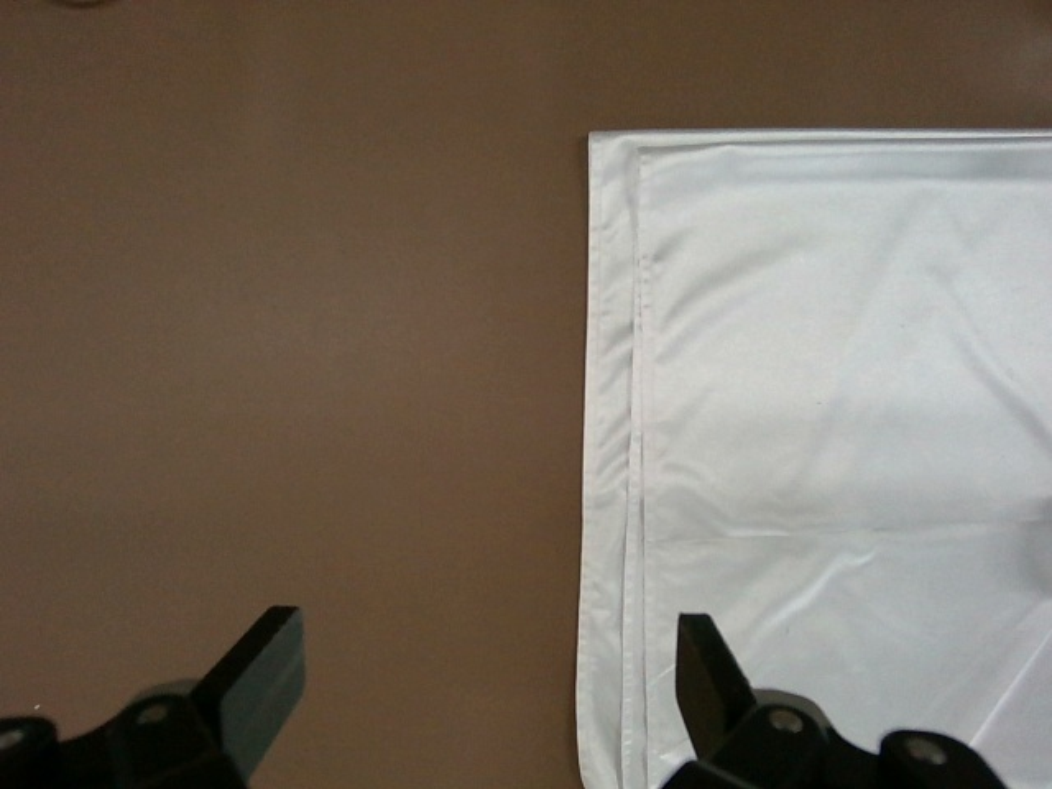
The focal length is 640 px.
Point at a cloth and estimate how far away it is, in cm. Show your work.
Location: (819, 362)
Edges: (814, 132), (814, 699)
Apparent size = 699 - 132 = 567 px
Real size ≈ 52.2 cm
Depth = focal length × real size / apparent size = 640 × 52.2 / 567 = 58.9 cm
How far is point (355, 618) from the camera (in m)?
0.598
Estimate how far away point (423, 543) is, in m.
0.593
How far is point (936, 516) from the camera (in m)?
0.583
